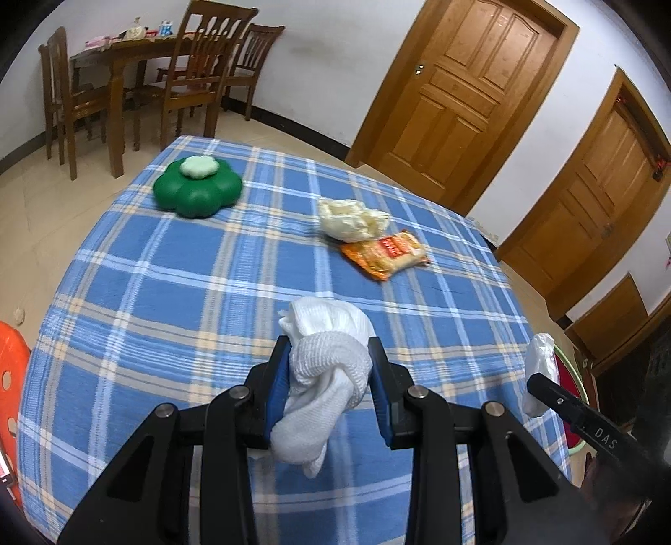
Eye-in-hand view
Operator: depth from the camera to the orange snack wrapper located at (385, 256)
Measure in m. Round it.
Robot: 0.25
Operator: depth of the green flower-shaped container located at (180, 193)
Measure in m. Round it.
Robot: 0.20
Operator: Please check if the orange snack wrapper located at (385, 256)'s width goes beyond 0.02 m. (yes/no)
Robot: yes
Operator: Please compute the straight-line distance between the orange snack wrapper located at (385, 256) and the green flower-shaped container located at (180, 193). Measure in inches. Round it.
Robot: 8
